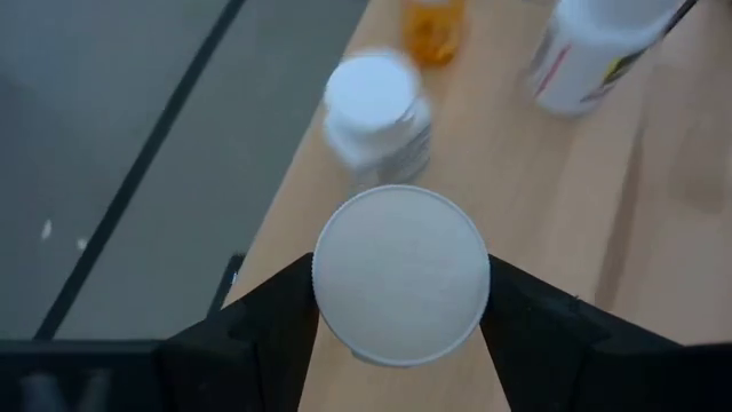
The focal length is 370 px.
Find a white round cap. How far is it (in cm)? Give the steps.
Location: (403, 267)
Opposite edges: (400, 185), (400, 365)
Span in pixels = 365 - 185 = 180 px
Real span ≈ 4.3 cm
Depth = focal length · real span / span in pixels = 370 · 4.3 / 180 = 8.8 cm
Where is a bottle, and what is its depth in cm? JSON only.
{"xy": [601, 33], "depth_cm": 17.3}
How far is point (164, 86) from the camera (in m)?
1.22
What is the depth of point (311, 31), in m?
1.25
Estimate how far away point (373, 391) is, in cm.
19.6
